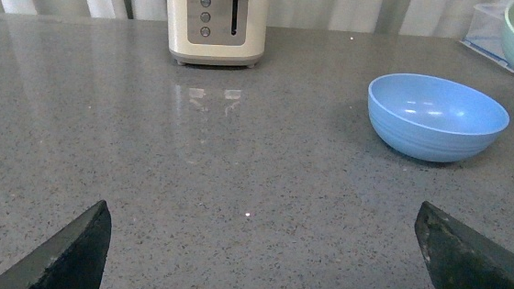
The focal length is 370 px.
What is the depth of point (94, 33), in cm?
69.7
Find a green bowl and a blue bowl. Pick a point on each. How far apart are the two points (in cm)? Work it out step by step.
Green bowl: at (510, 36), depth ~ 34.5 cm
Blue bowl: at (434, 118), depth ~ 42.3 cm
Offset across the image ~ 8.0 cm
Depth offset = 42.3 - 34.5 = 7.8 cm
Total distance = sqrt(offset across the image**2 + depth offset**2) = sqrt(8.0**2 + 7.8**2) = 11.2 cm
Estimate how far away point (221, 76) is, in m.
0.543
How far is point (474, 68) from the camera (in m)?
0.634
